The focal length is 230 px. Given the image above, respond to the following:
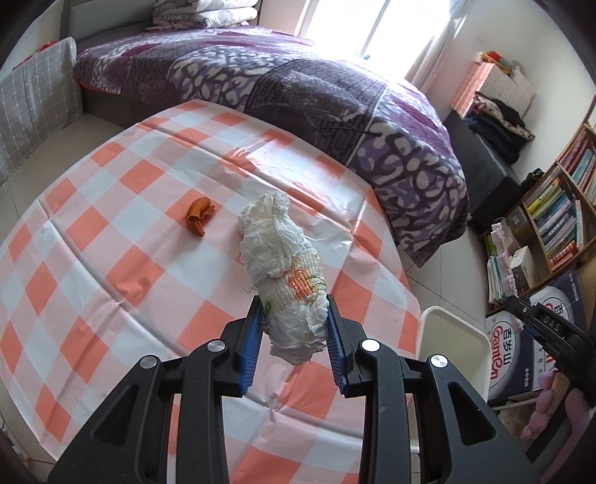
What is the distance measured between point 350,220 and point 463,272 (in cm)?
80.4

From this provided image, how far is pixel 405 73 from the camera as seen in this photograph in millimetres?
1538

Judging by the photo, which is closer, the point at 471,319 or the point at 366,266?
the point at 366,266

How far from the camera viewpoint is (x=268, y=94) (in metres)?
0.413

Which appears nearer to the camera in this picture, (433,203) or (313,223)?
(313,223)

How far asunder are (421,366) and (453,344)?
1.256ft

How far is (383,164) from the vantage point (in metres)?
0.422

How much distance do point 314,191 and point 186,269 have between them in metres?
0.211

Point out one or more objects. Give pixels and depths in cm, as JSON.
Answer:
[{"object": "orange-checked tablecloth", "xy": [112, 231], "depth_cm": 22.2}, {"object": "orange peel", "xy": [200, 217], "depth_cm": 25.8}]

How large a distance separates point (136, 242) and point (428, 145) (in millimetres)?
562

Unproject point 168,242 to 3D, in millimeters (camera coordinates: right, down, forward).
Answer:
(-145, -5, 240)

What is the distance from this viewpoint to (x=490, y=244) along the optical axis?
0.855m

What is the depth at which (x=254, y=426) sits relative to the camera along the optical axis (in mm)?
166

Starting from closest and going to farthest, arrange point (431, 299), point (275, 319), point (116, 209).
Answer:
point (275, 319) → point (116, 209) → point (431, 299)

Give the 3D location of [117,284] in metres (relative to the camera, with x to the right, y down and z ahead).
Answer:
(-0.193, 0.042, 0.195)

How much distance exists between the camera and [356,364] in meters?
0.070

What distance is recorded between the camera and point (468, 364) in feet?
1.025

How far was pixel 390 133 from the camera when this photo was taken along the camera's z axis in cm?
40.1
